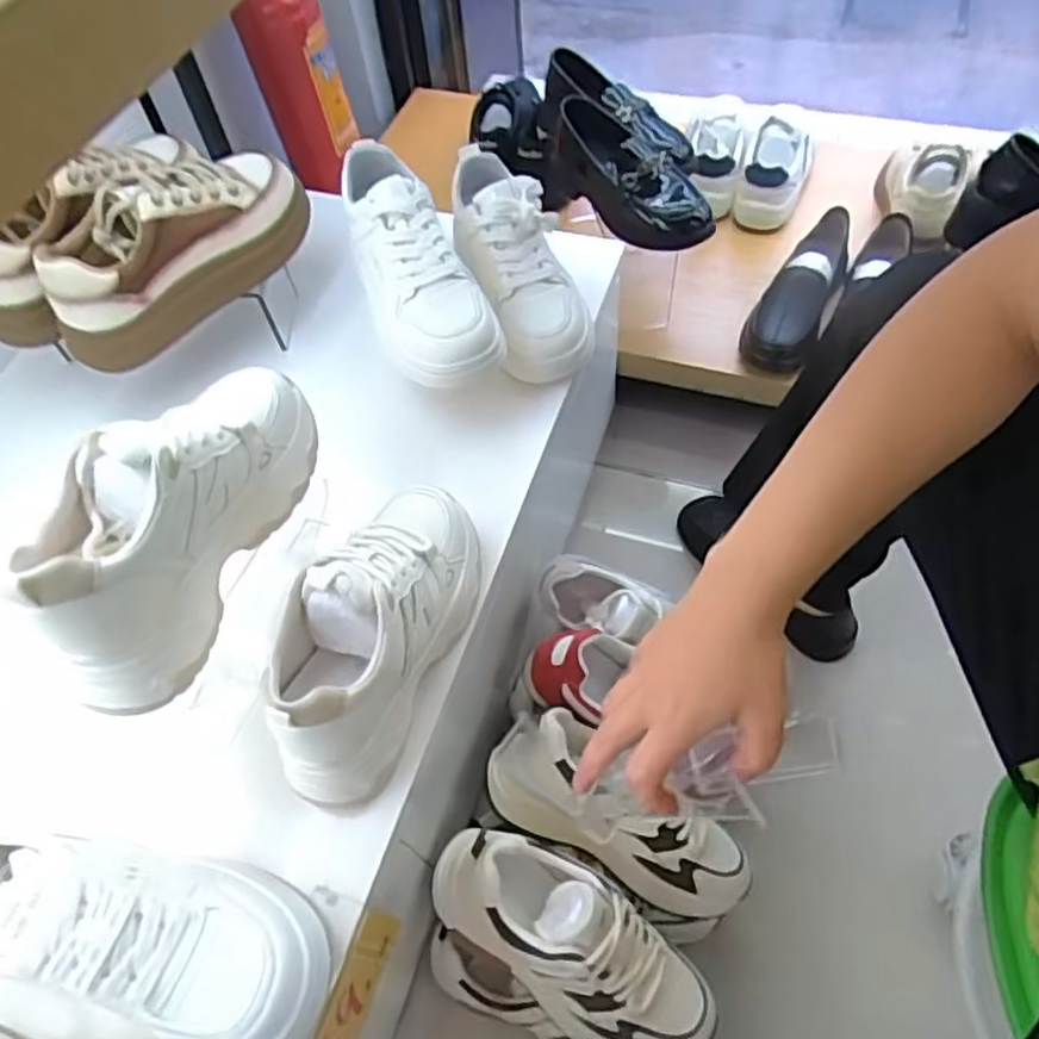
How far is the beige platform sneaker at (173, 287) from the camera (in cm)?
65.8
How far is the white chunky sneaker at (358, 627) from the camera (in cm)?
52.0
